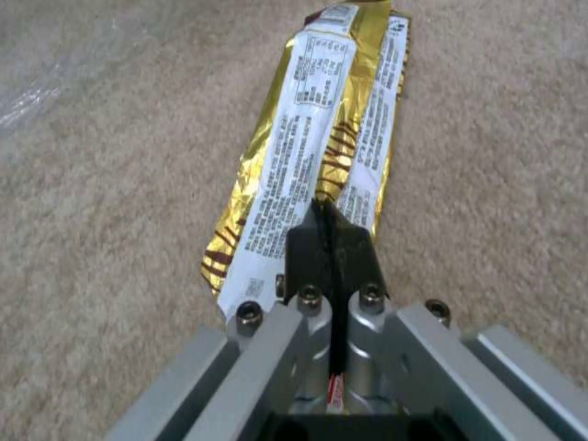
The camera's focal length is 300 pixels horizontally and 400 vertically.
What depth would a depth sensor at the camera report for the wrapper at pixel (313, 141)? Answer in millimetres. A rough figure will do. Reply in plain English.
The estimated depth of the wrapper at pixel (313, 141) from the camera is 150 millimetres.
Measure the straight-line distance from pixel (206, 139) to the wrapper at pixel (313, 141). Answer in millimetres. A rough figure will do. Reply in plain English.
The vector from pixel (206, 139) to the wrapper at pixel (313, 141) has a length of 62 millimetres.
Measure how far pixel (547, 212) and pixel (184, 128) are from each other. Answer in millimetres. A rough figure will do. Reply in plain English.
The vector from pixel (547, 212) to pixel (184, 128) has a length of 182 millimetres.
